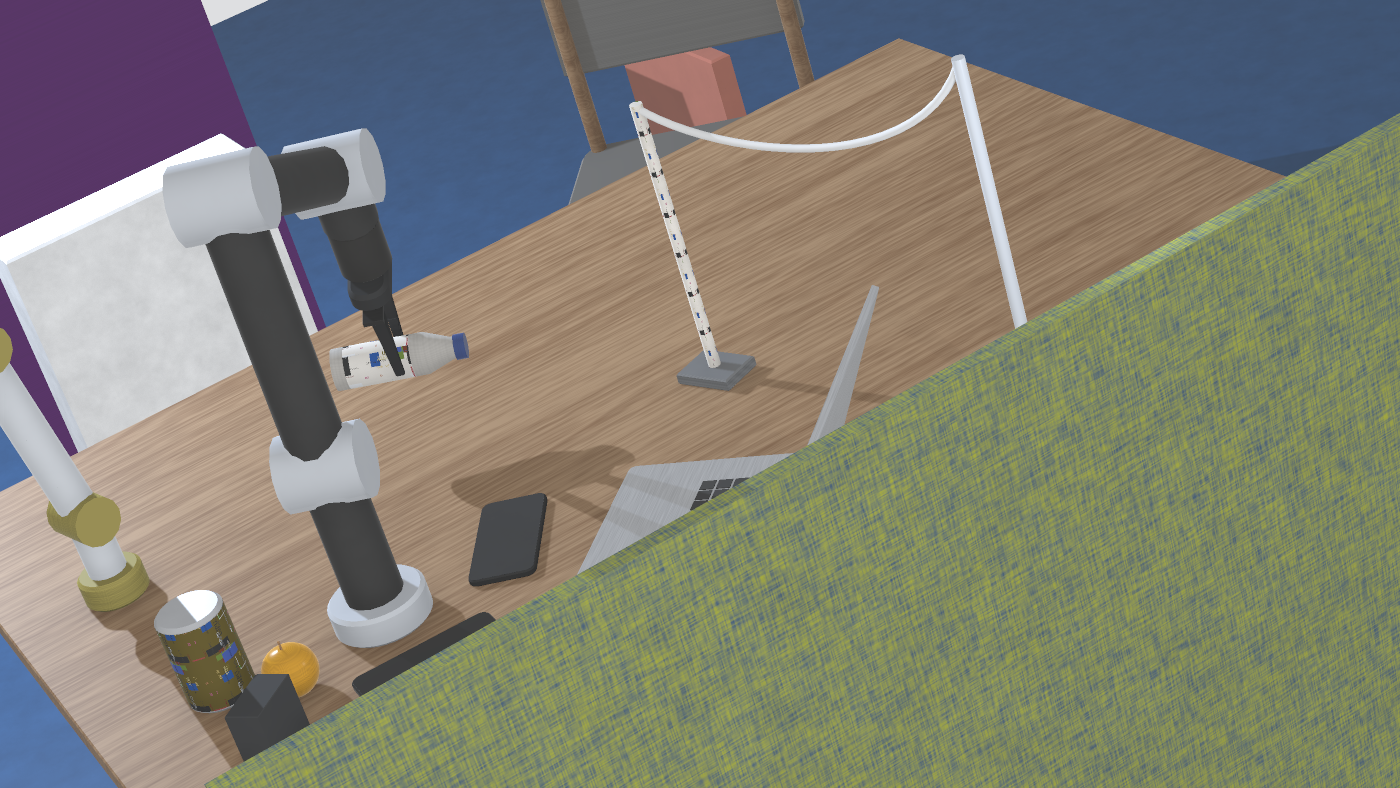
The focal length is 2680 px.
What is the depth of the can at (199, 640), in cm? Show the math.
Actual size ≈ 12.7 cm
Edge pixels: (180, 595), (229, 708)
Apparent size = √((229 − 180)² + (708 − 595)²) = 123 px
Depth = focal length × actual size ÷ apparent size = 2680 × 12.7 ÷ 123 = 276.7 cm
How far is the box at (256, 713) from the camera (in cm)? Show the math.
Actual size ≈ 7.6 cm
Edge pixels: (230, 728), (295, 692)
Apparent size = √((295 − 230)² + (728 − 692)²) = 74 px
Depth = focal length × actual size ÷ apparent size = 2680 × 7.6 ÷ 74 = 275.2 cm
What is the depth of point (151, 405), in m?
3.981
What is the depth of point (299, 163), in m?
2.750
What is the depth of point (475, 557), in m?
2.890
